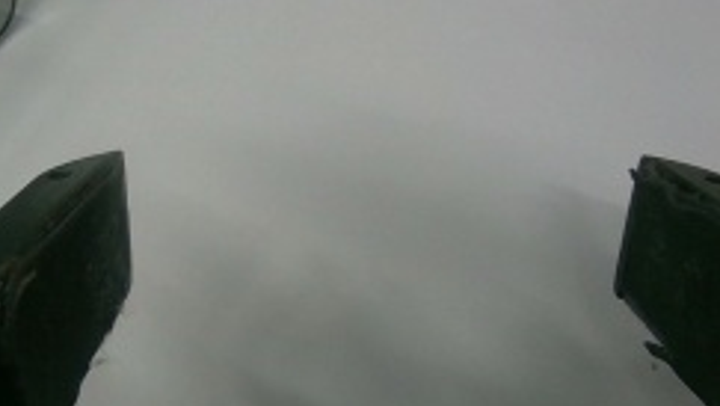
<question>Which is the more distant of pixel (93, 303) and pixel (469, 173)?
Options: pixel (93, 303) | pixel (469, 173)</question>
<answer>pixel (469, 173)</answer>
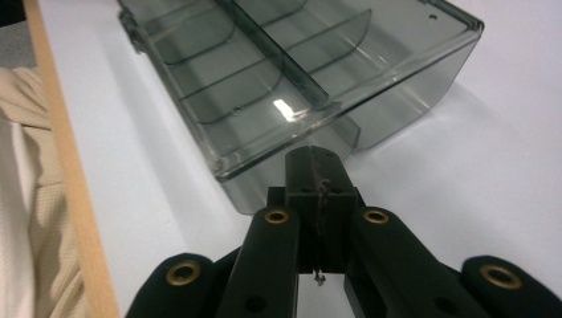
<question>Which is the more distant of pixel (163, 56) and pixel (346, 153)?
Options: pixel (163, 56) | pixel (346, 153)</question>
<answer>pixel (163, 56)</answer>
